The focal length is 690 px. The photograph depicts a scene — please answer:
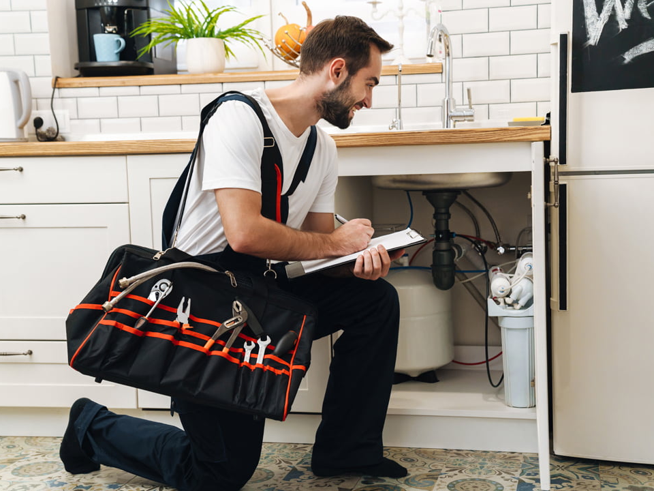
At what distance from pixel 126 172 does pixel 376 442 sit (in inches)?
38.3

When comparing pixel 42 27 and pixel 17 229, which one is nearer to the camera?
pixel 17 229

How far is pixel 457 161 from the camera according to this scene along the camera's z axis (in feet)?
5.62

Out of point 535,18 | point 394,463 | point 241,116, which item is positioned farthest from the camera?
point 535,18

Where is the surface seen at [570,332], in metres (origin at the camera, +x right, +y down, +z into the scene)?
(0.61, 0.22, 1.73)

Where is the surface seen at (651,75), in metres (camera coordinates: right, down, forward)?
(0.76, -0.40, 1.61)

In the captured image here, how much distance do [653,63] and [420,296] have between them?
0.87 metres

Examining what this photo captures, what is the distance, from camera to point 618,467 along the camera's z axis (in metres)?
1.74

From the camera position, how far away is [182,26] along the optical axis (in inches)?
99.4

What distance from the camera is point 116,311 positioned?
134 centimetres

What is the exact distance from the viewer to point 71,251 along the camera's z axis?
6.36 feet

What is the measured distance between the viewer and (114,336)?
132cm

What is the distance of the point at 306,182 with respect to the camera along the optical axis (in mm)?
1608

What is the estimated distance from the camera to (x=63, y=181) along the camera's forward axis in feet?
6.28

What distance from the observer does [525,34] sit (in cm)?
224

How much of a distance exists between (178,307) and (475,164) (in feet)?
2.64

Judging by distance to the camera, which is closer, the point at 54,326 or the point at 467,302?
the point at 54,326

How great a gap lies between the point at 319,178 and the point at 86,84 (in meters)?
1.28

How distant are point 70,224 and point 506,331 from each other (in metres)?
1.23

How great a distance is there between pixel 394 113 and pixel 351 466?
124cm

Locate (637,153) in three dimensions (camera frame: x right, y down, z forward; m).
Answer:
(0.74, -0.22, 1.64)

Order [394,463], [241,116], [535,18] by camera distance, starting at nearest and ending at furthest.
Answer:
[241,116], [394,463], [535,18]
